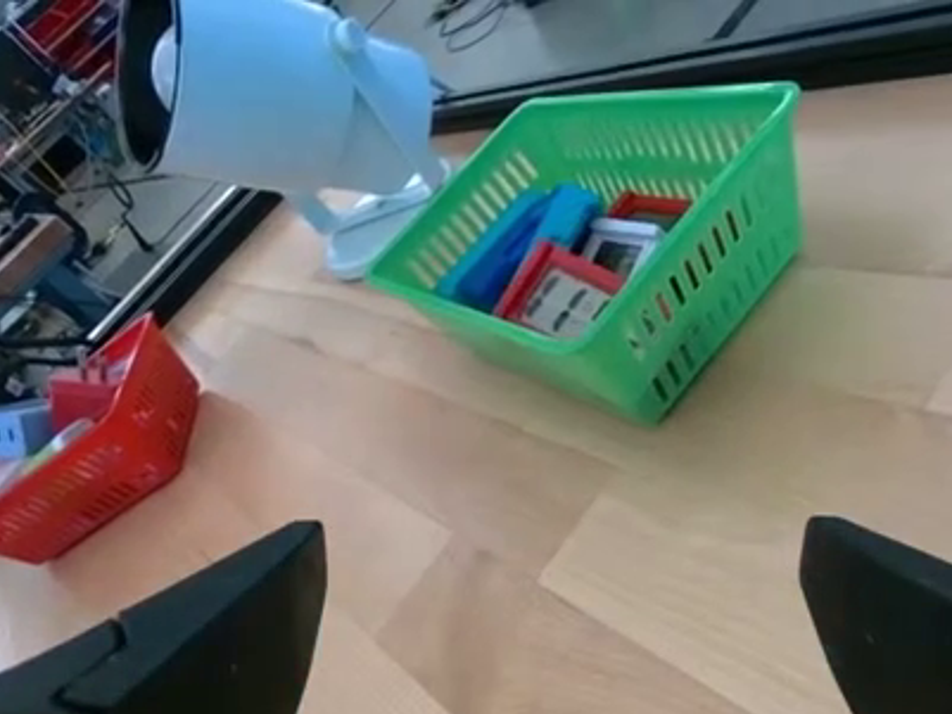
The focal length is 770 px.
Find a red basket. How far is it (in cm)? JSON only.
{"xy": [127, 454], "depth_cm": 42.9}
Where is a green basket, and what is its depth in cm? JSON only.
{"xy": [696, 143], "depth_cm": 27.8}
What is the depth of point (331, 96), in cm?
40.7
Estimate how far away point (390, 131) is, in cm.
43.4
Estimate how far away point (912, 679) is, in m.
0.08
